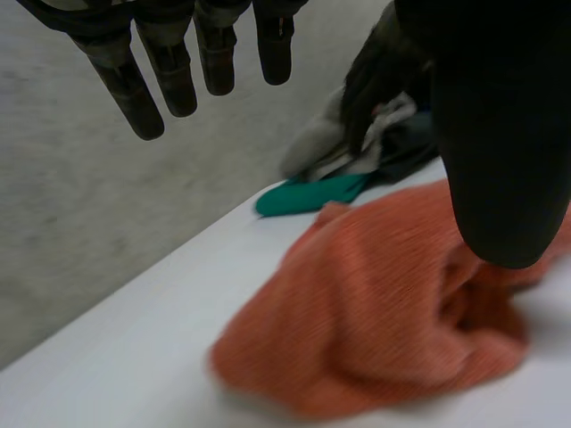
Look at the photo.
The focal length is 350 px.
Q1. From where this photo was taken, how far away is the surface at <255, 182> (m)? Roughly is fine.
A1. The surface at <255, 182> sits about 0.96 meters away.

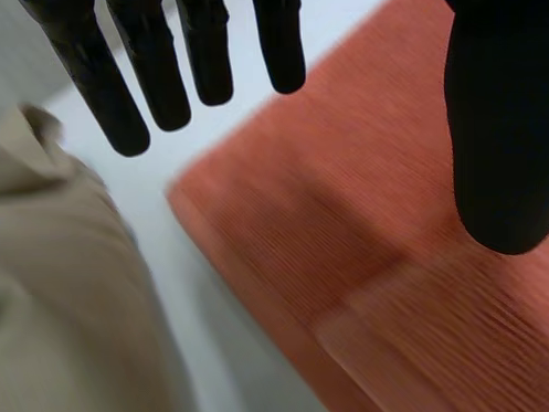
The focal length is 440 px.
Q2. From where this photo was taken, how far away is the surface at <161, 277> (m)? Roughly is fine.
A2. The surface at <161, 277> sits about 0.27 meters away.

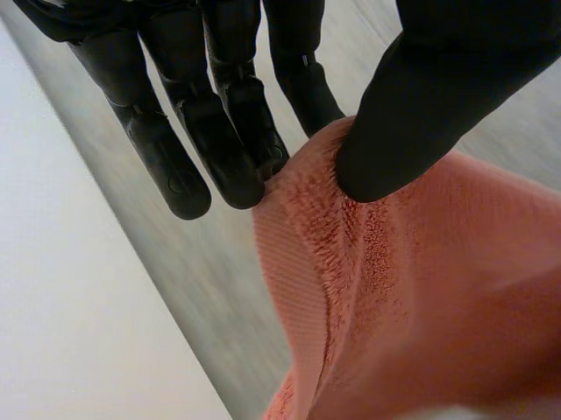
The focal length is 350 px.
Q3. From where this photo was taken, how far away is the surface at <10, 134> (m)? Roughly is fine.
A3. The surface at <10, 134> sits about 0.53 meters away.

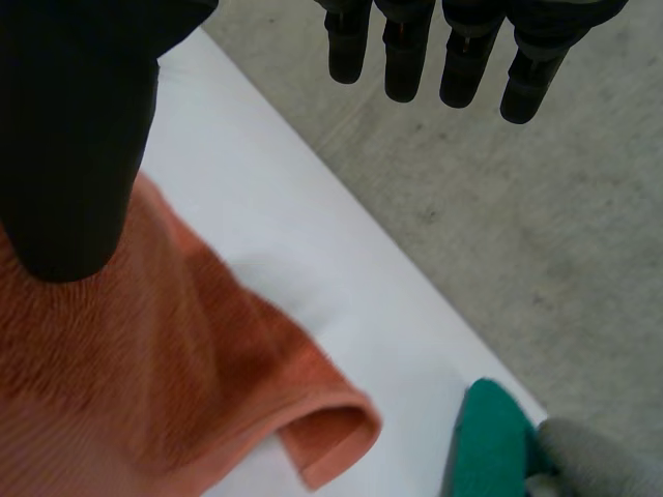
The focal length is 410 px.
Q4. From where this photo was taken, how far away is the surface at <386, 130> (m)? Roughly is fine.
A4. The surface at <386, 130> sits about 0.65 meters away.

